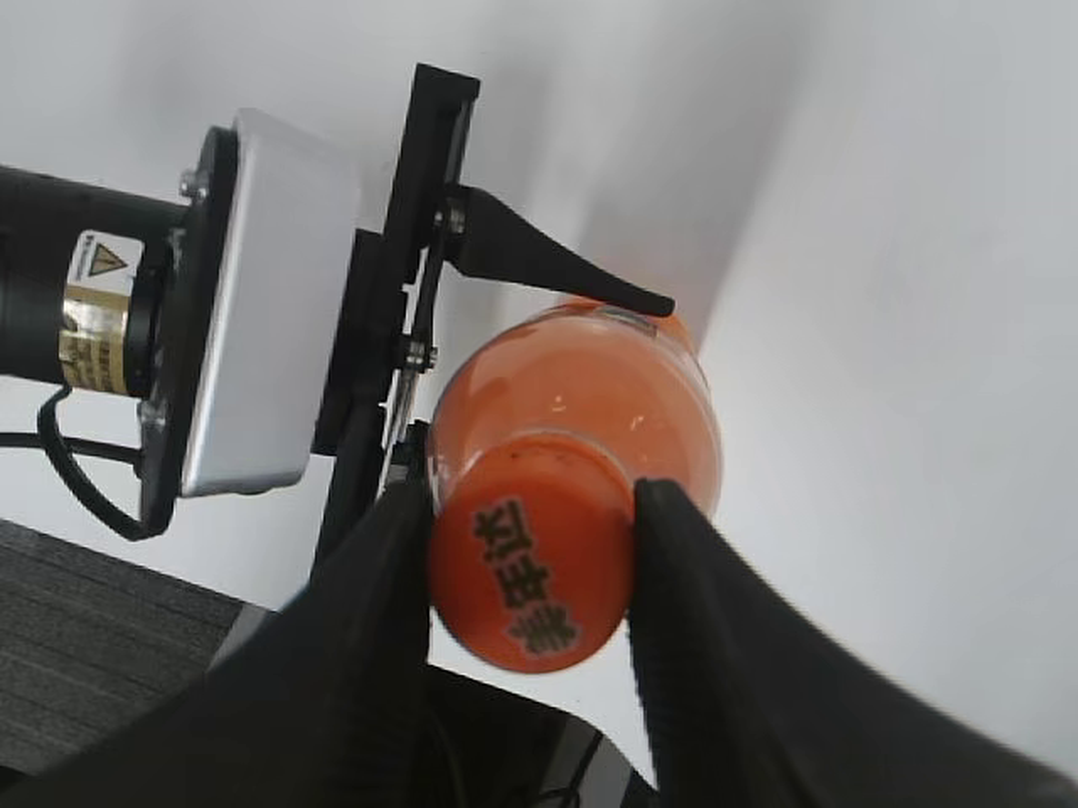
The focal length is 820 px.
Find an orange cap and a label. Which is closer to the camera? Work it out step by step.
Orange cap: pixel (533, 529), depth ~ 11.0 cm
Label: pixel (106, 260), depth ~ 21.3 cm
Comparison: 11.0 < 21.3
Answer: orange cap
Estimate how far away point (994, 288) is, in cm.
31.7
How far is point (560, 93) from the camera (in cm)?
33.4
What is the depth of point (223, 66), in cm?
35.7
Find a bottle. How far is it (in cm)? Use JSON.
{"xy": [581, 403], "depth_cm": 15.4}
